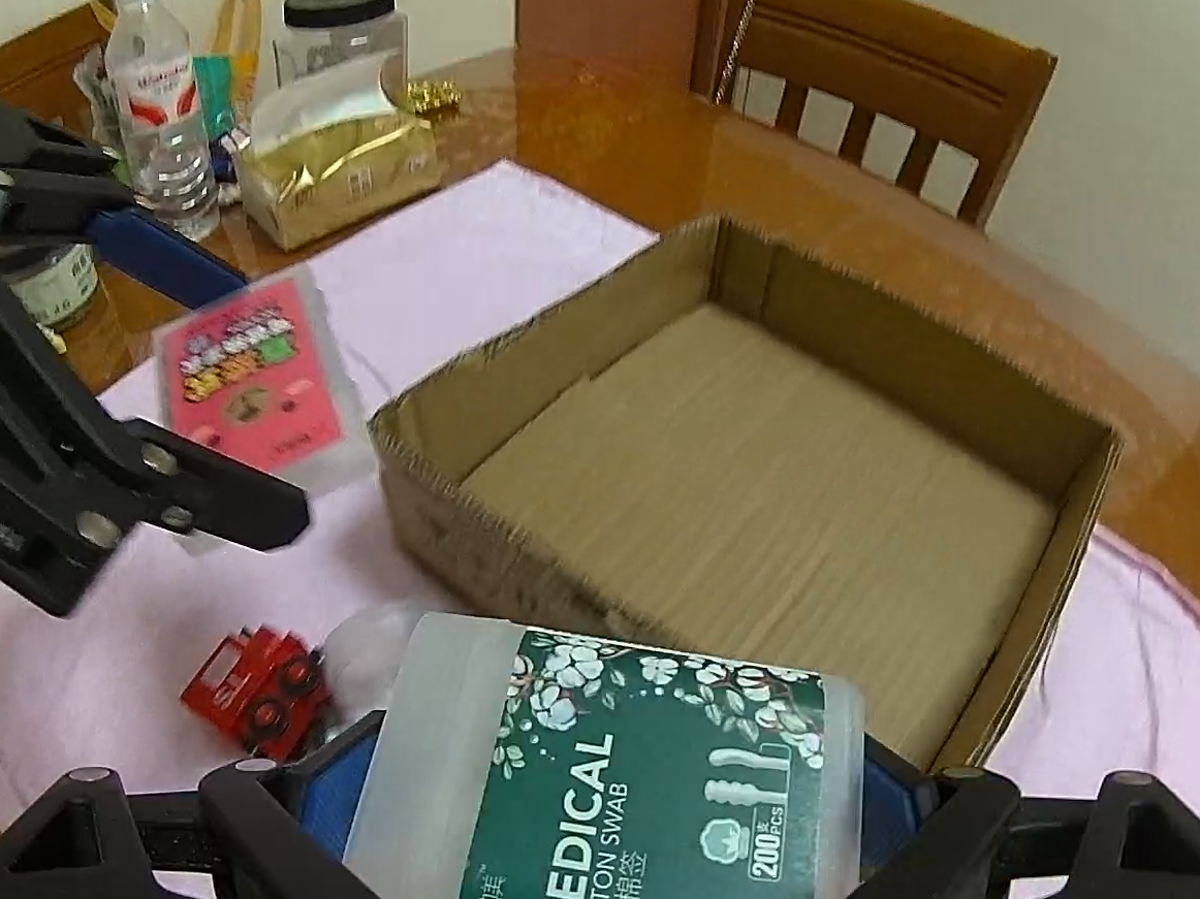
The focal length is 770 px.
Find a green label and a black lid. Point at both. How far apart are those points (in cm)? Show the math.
Green label: at (653, 785), depth ≈ 10.6 cm
Black lid: at (326, 2), depth ≈ 45.3 cm
Offset in the image plane ≈ 51.1 cm
Depth offset = 45.3 - 10.6 = 34.7 cm
Total distance = √(offset in the image plane² + depth offset²) = √(51.1² + 34.7²) = 61.8 cm
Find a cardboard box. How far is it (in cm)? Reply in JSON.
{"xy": [733, 450], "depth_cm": 37.2}
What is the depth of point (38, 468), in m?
0.092
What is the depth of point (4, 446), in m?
0.091
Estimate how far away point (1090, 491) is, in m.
0.304
